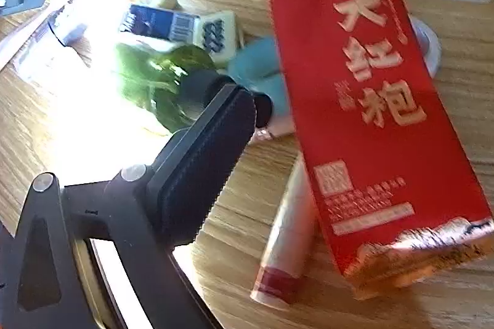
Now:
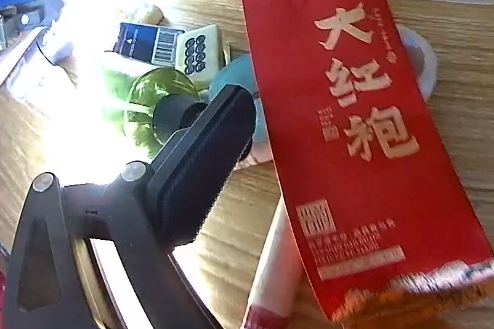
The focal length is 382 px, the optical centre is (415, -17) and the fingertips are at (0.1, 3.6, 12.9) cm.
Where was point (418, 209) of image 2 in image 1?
[426, 171]
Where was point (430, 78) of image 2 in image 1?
[434, 59]
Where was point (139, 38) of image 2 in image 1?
[156, 21]
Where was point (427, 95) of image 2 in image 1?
[432, 74]
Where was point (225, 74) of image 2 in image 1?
[241, 57]
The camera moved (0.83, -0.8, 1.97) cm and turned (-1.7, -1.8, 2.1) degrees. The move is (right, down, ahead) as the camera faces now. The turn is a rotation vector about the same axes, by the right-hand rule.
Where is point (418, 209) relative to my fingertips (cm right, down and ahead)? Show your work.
Match in image 1: (426, 171)
Lens distortion: too large to triangulate
Depth ≈ 9.7 cm
Right of the camera ≈ 0.1 cm
Down from the camera ≈ 6.6 cm
From the fingertips = (right, down, depth) - fingertips = (0.1, 6.6, 9.7) - (0.1, 3.6, 12.9) = (0.0, 3.0, -3.2) cm
Between the fingers? no
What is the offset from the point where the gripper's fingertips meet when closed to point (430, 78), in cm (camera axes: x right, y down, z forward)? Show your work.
Match in image 1: (434, 59)
Lens distortion: small
With the camera's turn undone = (434, 59) rotated by (1.7, 1.8, -2.1) degrees = (448, 46)
Shift in y = 46 - 78 = -32 px
Pixels from centre = 46 - (-17) = 63 px
Depth = (focal length * move down - pixels from centre * move ahead) / shift = (382 * (-0.8) - 63 * 1.97) / (-32) = (-305.6 - 124.11) / (-32) = -429.71 / (-32) = 13.4 cm
Right of the camera = (x - centre x) * depth / focal length = (430 - 415) * 13.4 / 382 = 0.5 cm
Down from the camera = (y - centre y) * depth / focal length = (78 - (-17)) * 13.4 / 382 = 3.3 cm
From the fingertips = (right, down, depth) - fingertips = (0.5, 3.3, 13.4) - (0.1, 3.6, 12.9) = (0.4, -0.3, 0.5) cm
Between the fingers? maybe
